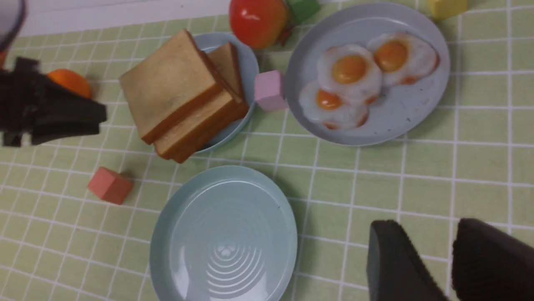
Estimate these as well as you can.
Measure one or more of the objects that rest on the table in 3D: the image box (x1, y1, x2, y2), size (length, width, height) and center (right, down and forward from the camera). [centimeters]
gray plate: [285, 3, 451, 146], [18.4, 18.2, 1.8], [11.3, -9.2, 45.3] cm
pink cube: [254, 70, 288, 111], [3.6, 3.5, 3.8], [0.9, -7.3, 48.1] cm
pink cube: [87, 166, 134, 205], [3.9, 3.9, 3.7], [-21.5, 4.9, 53.4] cm

